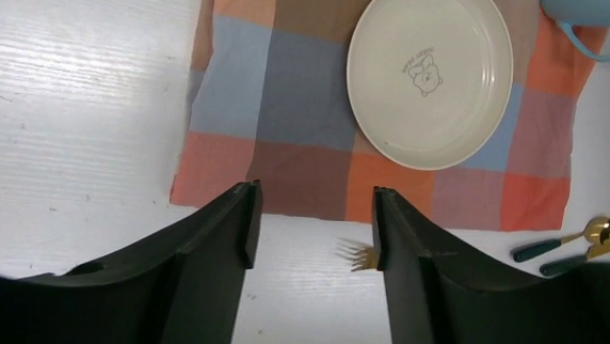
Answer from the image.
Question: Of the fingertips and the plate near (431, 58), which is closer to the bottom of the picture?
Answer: The fingertips are nearer the bottom of the picture than the plate near (431, 58).

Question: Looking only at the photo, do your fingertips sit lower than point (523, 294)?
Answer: No.

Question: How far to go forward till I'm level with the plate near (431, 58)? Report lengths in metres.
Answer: 0.270 metres more.

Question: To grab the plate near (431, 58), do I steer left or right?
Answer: That's right.

